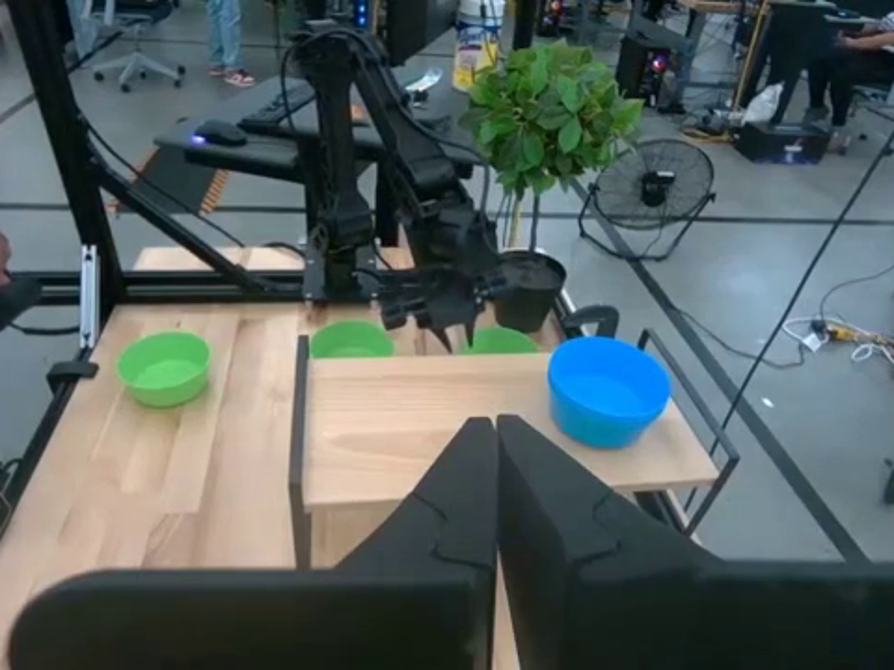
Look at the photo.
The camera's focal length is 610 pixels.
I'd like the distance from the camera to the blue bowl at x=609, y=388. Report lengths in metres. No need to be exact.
Roughly 0.63 metres.
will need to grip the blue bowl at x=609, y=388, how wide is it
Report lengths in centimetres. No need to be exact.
Roughly 12 centimetres.
